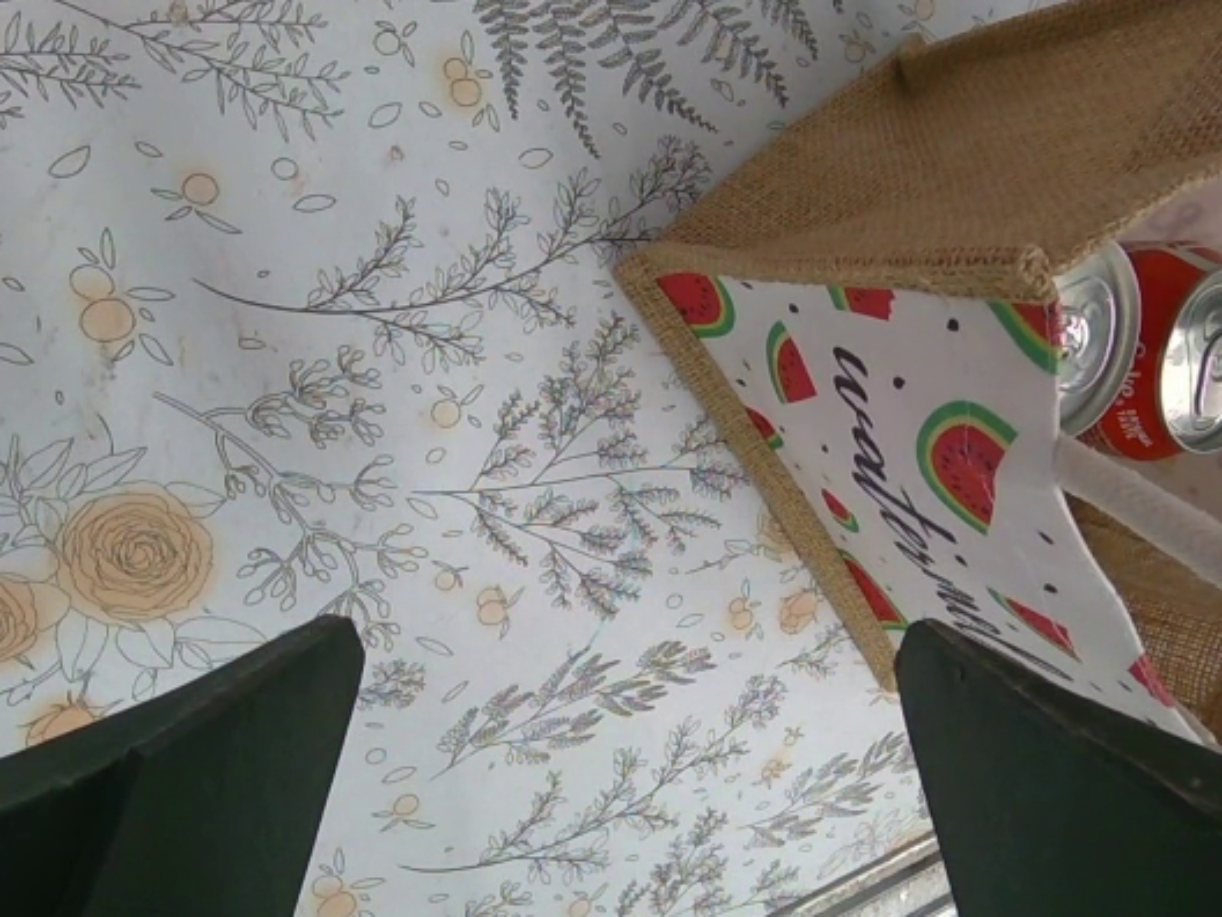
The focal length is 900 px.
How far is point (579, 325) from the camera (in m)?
0.291
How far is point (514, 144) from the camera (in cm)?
26.8
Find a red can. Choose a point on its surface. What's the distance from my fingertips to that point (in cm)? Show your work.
Where the fingertips would meet: pixel (625, 631), depth ~ 14.9 cm
Red can: pixel (1200, 383), depth ~ 25.2 cm
Forward = object depth - fingertip depth = 25.2 - 14.9 = 10.3 cm
Right of the fingertips ~ 16.0 cm
Down from the fingertips ~ -5.7 cm
Straight-line distance = sqrt(forward**2 + right**2 + down**2) = sqrt(10.3**2 + 16.0**2 + (-5.7)**2) = 19.9 cm
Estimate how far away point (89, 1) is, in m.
0.216
